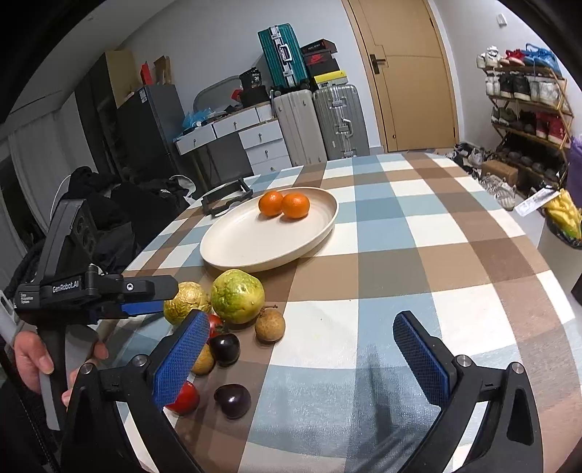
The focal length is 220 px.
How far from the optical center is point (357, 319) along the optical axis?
18.2 cm

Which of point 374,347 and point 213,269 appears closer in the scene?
point 374,347

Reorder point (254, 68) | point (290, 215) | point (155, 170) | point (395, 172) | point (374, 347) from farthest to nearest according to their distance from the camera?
point (155, 170) > point (254, 68) > point (395, 172) > point (290, 215) > point (374, 347)

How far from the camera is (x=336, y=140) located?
1.77 meters

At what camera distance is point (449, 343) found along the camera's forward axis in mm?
134

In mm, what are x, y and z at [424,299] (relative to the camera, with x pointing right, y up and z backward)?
(110, -43, -175)

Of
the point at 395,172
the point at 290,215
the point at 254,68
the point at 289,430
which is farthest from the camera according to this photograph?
the point at 254,68

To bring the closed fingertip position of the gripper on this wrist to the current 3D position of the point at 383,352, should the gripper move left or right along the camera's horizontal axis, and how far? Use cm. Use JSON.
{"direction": "right", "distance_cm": 6.1}

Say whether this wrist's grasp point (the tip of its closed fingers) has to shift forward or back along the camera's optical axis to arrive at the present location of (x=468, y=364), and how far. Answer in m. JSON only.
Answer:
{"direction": "back", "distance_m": 0.070}

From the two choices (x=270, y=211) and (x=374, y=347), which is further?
(x=270, y=211)

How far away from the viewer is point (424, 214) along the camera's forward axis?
27.9cm

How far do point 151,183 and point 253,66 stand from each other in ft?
5.71

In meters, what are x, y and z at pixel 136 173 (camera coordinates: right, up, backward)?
(-1.931, 0.922, -1.965)

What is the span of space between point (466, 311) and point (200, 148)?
8.780ft

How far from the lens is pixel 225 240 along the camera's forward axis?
1.137ft

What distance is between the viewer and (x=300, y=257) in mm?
272

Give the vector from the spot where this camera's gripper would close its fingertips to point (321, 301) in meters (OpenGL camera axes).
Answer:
(0.018, -0.011, -0.080)

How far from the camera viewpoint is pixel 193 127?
5.937 feet

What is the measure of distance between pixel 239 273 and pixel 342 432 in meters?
0.16

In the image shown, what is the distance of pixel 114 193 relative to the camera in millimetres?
706

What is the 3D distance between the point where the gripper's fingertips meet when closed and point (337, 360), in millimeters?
60

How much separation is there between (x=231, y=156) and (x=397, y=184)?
238.4 centimetres

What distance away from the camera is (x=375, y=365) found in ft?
0.47

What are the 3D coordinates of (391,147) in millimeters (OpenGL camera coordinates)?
(1014, 1184, -2186)

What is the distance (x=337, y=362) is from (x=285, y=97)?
203.0 centimetres

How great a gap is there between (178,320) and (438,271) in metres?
0.27

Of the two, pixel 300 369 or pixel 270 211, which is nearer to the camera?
pixel 300 369
